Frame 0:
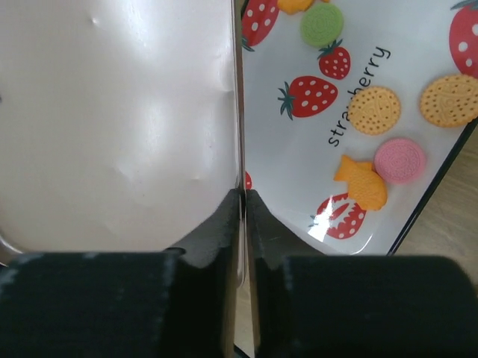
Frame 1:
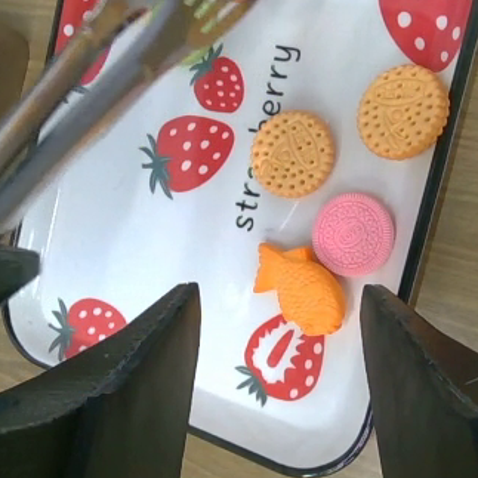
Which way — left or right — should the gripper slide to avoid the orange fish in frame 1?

left

